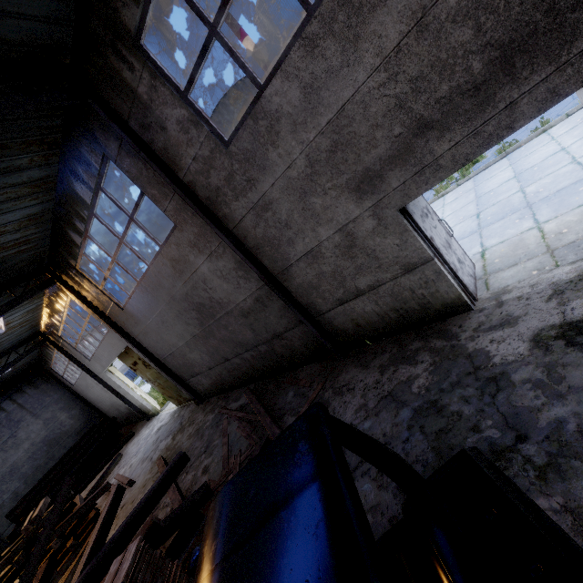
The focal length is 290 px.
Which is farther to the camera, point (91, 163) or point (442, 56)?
point (91, 163)

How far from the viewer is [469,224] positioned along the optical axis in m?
7.54

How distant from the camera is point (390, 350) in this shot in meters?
5.81

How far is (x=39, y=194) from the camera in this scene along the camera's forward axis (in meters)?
7.49

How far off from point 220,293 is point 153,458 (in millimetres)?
8460

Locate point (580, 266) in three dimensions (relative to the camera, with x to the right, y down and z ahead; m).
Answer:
(4.08, -0.35, 4.11)

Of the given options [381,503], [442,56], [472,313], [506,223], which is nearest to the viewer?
[442,56]

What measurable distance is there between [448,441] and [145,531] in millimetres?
4803

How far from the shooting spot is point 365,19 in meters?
3.36

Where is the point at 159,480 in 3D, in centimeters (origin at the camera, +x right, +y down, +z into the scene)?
(-272, 390, 602)

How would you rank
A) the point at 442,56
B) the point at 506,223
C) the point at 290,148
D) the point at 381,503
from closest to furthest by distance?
the point at 442,56, the point at 381,503, the point at 290,148, the point at 506,223

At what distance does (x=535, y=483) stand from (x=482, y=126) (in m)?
3.86

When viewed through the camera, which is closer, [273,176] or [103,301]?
[273,176]

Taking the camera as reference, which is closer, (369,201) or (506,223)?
(369,201)

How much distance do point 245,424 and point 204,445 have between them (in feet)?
6.87

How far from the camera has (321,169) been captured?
181 inches

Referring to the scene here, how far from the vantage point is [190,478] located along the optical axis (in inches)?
310

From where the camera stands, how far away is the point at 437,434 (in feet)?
12.4

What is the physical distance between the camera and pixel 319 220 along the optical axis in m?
5.15

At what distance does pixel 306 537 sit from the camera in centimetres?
119

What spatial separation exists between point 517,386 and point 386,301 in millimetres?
2468

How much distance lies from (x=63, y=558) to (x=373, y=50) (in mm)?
16410

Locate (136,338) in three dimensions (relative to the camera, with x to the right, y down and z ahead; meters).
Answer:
(-6.13, 1.85, 11.50)
